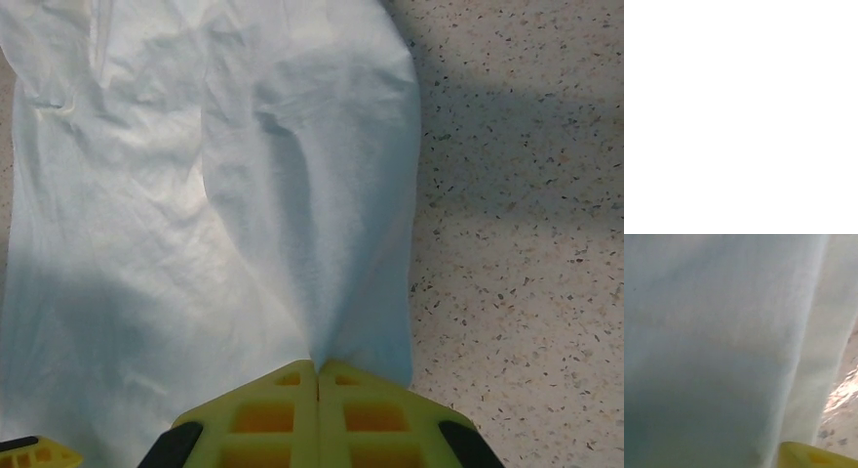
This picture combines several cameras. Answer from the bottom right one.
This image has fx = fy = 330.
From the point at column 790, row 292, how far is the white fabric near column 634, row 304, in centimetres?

Estimated: 5.0 cm.

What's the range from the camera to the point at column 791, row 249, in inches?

4.2 in or so.

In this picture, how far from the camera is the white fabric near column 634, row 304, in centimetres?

Depth: 10.1 cm.

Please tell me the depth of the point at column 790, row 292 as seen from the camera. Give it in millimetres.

That's 108 mm.

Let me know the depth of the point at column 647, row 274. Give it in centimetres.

That's 10.1 cm.

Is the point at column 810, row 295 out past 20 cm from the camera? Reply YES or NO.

NO

